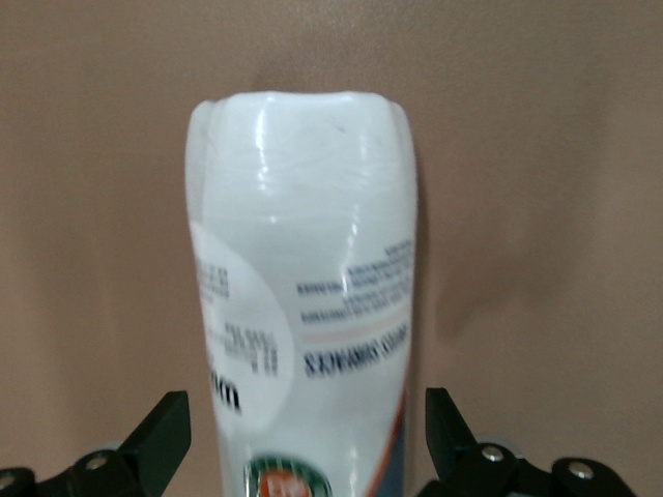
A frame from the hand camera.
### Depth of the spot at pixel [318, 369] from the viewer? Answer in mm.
Depth: 133 millimeters.

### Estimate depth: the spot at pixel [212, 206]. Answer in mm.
The camera is 126 millimeters from the spot at pixel [212, 206].

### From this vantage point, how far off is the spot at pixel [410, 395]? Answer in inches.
I'd say 7.7 inches.

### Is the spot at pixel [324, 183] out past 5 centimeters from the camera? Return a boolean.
True

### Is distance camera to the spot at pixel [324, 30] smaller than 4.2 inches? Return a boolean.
False

